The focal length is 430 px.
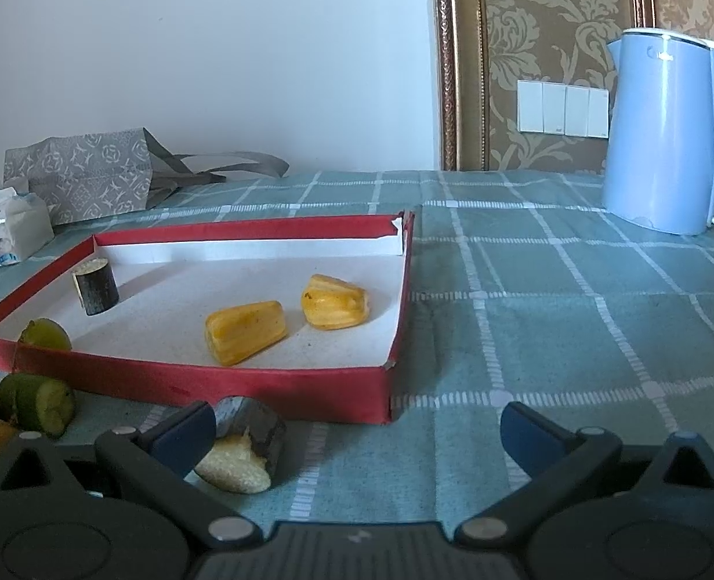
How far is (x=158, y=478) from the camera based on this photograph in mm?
69

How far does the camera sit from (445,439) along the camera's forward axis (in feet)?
0.609

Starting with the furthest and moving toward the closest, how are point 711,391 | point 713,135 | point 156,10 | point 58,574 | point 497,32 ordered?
point 156,10, point 497,32, point 713,135, point 711,391, point 58,574

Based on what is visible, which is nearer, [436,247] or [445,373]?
[445,373]

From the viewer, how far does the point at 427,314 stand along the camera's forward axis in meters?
0.282

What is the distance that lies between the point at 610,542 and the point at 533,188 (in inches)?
21.61

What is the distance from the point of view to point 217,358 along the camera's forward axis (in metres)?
0.240

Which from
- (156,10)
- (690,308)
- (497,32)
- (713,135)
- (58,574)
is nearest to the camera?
(58,574)

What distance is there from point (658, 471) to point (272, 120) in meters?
0.826

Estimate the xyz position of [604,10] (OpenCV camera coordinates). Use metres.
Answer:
(0.428, -0.491, 0.544)

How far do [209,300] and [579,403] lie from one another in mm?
257

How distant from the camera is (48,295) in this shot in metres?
0.320

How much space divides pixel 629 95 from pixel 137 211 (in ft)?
2.138

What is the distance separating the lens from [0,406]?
17.6 cm

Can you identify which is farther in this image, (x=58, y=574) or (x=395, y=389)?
(x=395, y=389)

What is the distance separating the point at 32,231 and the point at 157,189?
0.642ft

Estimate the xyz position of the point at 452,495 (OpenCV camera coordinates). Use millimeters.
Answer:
(39, 83, 158)

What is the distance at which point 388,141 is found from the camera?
0.779m

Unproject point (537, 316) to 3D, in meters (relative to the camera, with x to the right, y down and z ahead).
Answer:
(0.121, 0.017, 0.271)

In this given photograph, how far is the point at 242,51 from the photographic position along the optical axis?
71.5cm

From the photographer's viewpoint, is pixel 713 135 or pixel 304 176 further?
pixel 304 176

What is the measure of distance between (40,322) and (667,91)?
2.033ft

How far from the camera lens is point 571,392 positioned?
0.669 feet
